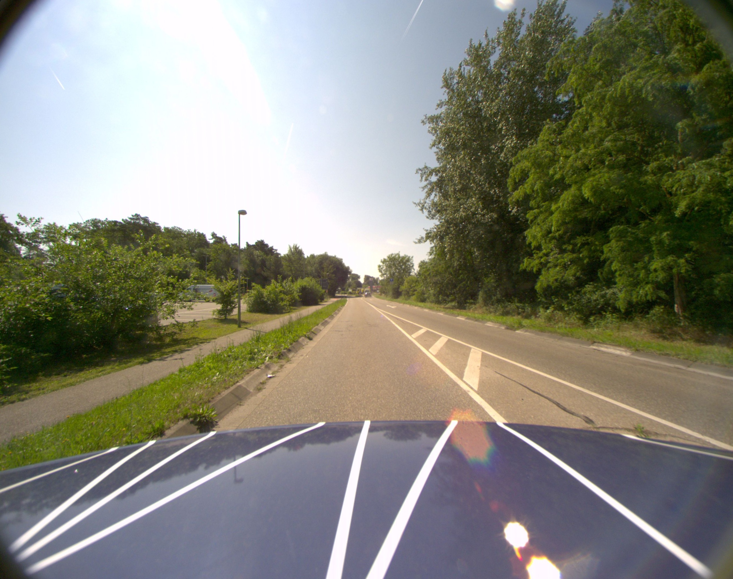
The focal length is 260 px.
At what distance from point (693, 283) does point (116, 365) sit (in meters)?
19.0

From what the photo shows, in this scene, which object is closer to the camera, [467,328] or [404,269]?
[467,328]

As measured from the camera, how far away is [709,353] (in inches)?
243

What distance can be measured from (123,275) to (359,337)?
27.7ft

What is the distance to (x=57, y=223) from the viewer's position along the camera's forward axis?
65.6m

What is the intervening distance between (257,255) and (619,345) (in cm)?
7990

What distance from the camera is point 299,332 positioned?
31.5 feet

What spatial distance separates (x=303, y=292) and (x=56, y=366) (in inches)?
1133

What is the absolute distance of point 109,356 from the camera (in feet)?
26.8

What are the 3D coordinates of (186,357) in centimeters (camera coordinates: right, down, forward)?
(-546, 196, 775)

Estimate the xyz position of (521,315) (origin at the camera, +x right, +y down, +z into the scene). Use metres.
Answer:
(9.06, 1.34, 15.25)

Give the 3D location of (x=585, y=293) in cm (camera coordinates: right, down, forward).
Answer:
(1080, 7, 1277)

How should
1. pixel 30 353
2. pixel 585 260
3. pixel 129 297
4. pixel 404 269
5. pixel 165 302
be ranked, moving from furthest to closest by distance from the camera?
pixel 404 269
pixel 585 260
pixel 165 302
pixel 129 297
pixel 30 353

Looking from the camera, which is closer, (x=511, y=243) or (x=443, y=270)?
(x=511, y=243)

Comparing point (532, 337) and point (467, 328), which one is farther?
point (467, 328)

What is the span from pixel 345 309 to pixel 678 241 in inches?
827

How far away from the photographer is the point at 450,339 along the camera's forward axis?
868 cm

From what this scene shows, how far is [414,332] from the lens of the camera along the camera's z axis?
10141 mm

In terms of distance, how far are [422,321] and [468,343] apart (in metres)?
5.92

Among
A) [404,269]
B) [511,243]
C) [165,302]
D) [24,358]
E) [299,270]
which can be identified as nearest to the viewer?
[24,358]

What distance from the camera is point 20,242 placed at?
6547cm

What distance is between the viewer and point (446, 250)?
21.5 metres

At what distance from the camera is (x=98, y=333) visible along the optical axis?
880 cm
